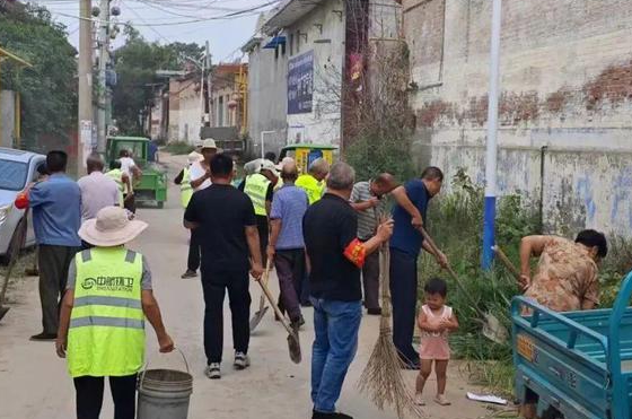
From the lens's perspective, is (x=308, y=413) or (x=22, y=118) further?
(x=22, y=118)

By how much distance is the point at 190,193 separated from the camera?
14.6 meters

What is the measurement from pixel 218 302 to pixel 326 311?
61.9 inches

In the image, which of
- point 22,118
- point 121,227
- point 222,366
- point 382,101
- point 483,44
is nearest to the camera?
point 121,227

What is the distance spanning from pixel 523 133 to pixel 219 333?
721 centimetres

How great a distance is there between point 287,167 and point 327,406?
397 cm

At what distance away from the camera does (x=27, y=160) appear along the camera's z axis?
51.2ft

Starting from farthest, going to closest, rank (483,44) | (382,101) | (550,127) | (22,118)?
(22,118) → (382,101) → (483,44) → (550,127)

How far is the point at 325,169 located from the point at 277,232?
4.04 feet

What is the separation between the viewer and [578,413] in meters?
5.11

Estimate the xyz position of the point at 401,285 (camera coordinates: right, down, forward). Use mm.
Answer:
(725, 644, 8696)

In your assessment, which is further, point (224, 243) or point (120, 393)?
point (224, 243)

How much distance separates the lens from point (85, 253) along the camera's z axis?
5.73m

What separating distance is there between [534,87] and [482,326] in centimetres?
507

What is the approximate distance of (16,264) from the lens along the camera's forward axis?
47.8 ft

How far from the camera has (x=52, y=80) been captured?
113 feet

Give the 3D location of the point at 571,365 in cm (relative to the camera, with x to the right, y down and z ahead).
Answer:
(131, 80, 524)

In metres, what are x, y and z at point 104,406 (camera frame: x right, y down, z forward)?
(-1.58, 1.46, 7.63)

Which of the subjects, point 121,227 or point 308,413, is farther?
point 308,413

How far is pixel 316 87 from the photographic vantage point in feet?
97.3

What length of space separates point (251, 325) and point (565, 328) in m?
4.76

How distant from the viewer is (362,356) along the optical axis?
9595 millimetres

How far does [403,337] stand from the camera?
8.83m
